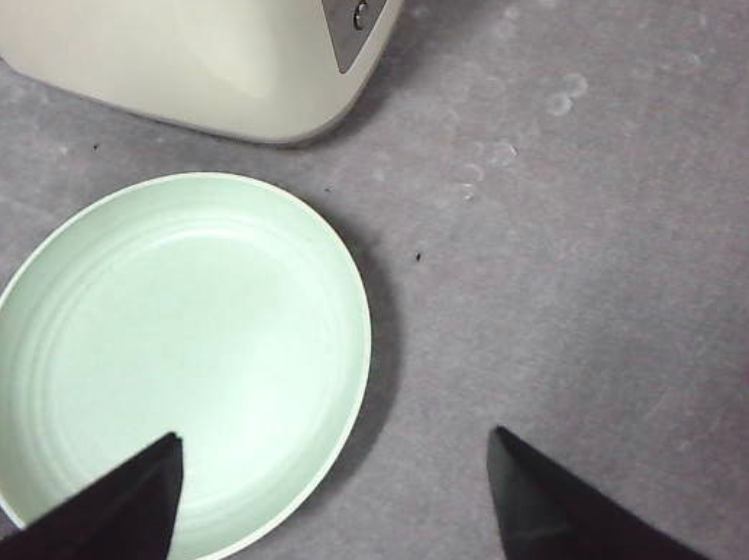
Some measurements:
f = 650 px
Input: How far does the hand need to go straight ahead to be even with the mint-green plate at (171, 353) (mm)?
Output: Around 201 millimetres forward.
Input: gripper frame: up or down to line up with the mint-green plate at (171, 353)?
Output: It's down in the gripper's frame.
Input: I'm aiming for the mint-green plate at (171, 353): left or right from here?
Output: From what I can see, left.
